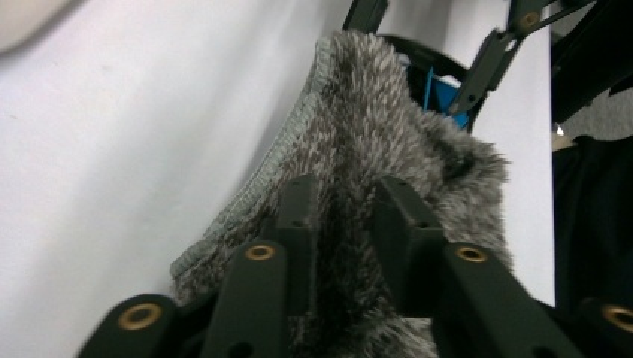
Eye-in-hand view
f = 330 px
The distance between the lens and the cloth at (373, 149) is 129 millimetres.
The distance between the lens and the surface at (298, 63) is 188 millimetres.
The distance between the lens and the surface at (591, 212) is 272 millimetres.
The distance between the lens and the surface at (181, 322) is 60 millimetres.
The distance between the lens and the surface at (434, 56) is 165 millimetres.
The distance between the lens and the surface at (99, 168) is 146 millimetres.
